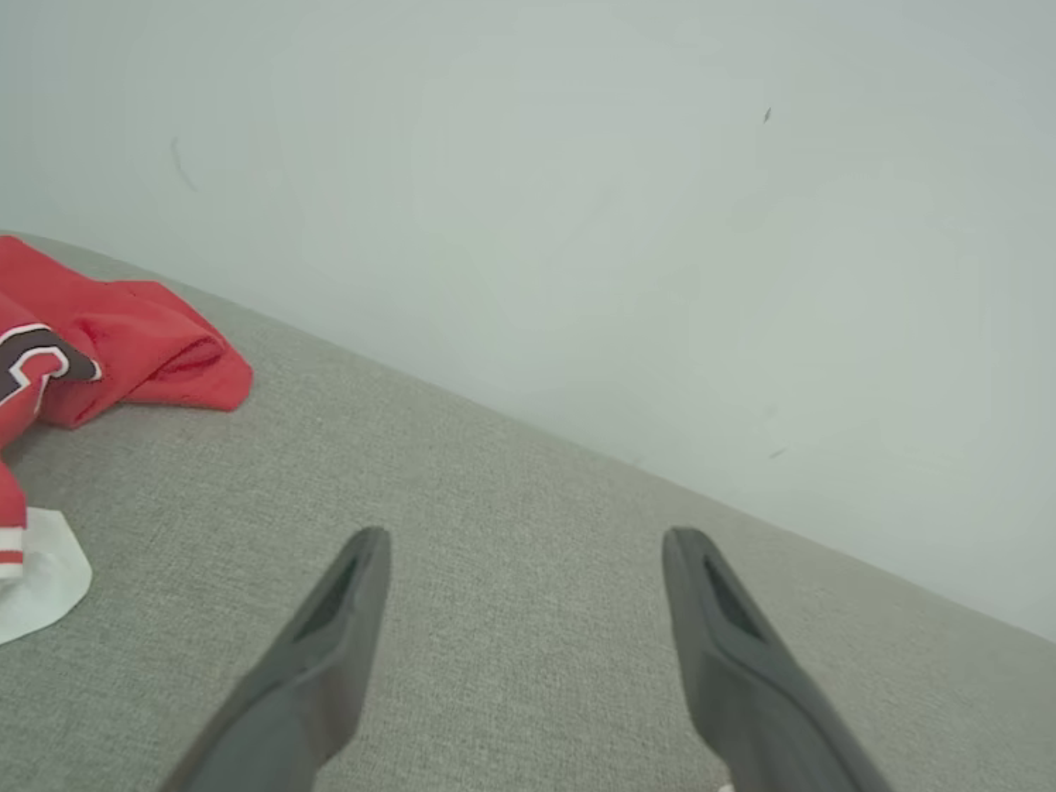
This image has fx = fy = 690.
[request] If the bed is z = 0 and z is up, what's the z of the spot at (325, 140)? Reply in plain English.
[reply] Relative to the bed, the height of the spot at (325, 140) is 1.9in.
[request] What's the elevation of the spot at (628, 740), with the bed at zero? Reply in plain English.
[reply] Measured up from the bed, the spot at (628, 740) is at 0.0in.
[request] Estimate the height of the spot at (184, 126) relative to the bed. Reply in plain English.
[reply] Measured up from the bed, the spot at (184, 126) is at 0.6in.
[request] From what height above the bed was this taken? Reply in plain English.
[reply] The camera is 8.1in above the bed.
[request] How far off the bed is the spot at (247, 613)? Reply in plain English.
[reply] The spot at (247, 613) is 0.0in above the bed.
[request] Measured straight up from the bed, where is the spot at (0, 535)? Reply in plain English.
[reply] The spot at (0, 535) is 1.3in above the bed.
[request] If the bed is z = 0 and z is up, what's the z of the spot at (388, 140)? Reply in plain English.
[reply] Measured up from the bed, the spot at (388, 140) is at 2.6in.
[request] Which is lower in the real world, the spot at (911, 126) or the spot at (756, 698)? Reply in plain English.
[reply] The one that's lower is the spot at (756, 698).
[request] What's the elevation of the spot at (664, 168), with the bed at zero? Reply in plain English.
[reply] The spot at (664, 168) is 5.1in above the bed.
